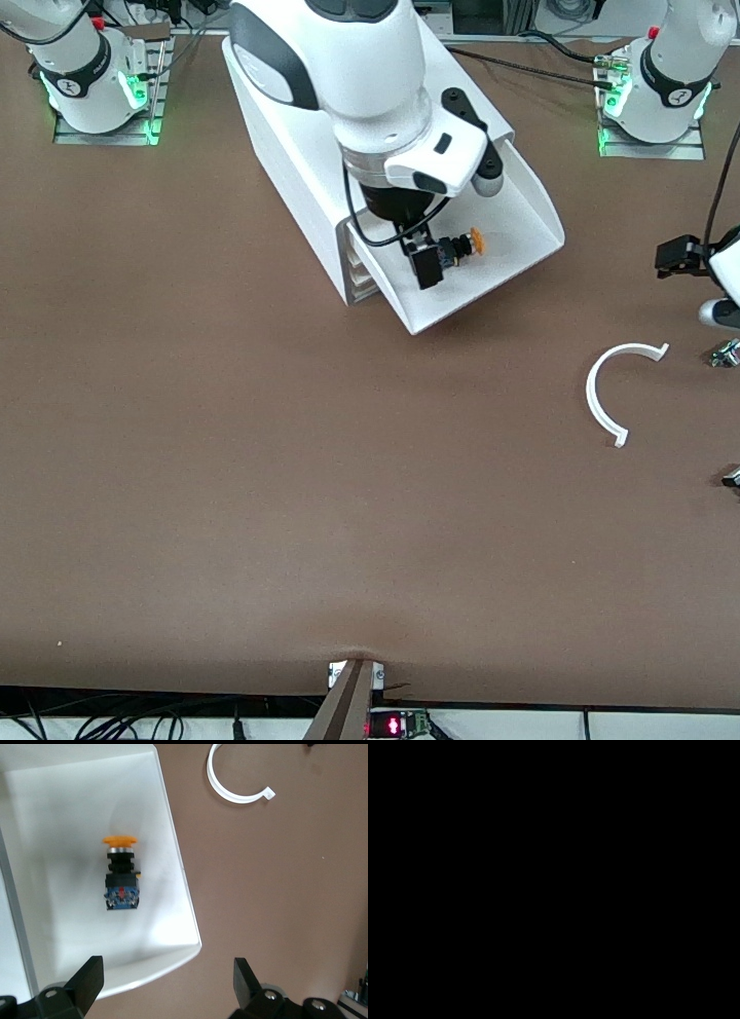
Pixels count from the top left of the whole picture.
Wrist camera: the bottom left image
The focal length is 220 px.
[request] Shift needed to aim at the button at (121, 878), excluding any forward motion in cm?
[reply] left: 6 cm; up: 5 cm
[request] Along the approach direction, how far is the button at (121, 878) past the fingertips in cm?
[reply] 9 cm
